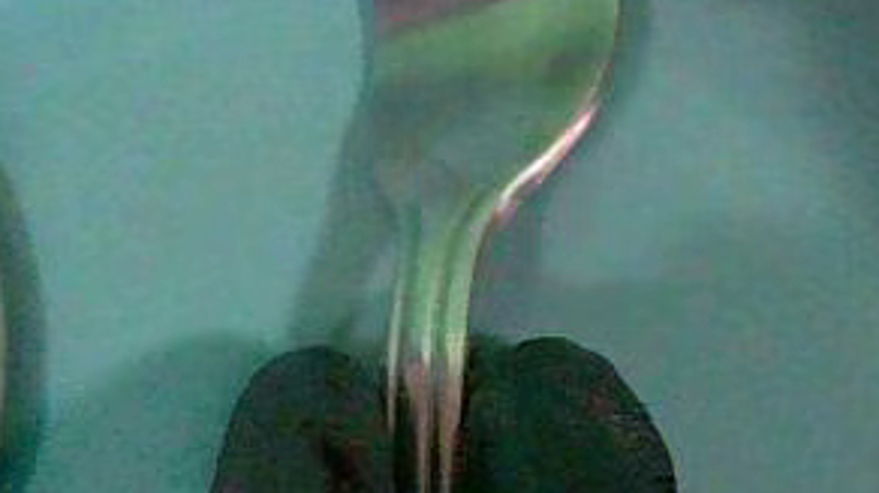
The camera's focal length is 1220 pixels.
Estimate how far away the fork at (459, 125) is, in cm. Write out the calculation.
True size ≈ 1.9 cm
Edge pixels: (374, 135), (595, 111)
Apparent size = √((595 - 374)² + (135 - 111)²) = 222 px
Distance = focal length · true size / apparent size = 1220 · 1.9 / 222 = 10.4 cm
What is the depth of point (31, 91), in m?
0.108
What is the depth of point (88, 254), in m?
0.104
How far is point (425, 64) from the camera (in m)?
0.106
